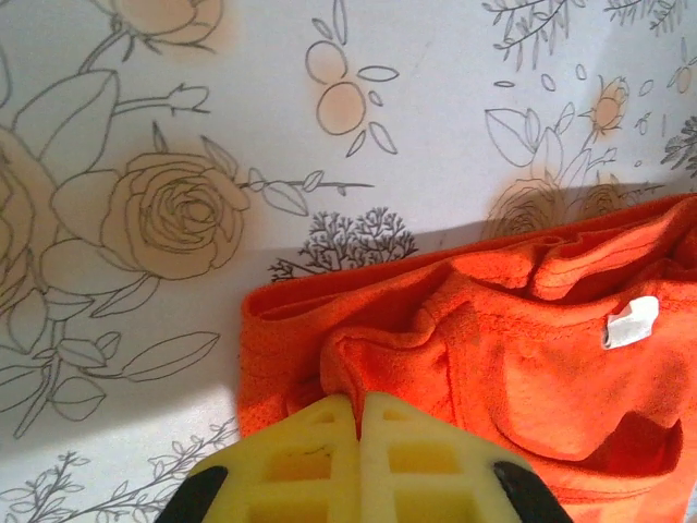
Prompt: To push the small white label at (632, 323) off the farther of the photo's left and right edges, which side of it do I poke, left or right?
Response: Right

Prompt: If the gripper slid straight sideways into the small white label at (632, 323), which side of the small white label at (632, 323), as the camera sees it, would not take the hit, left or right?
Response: Right

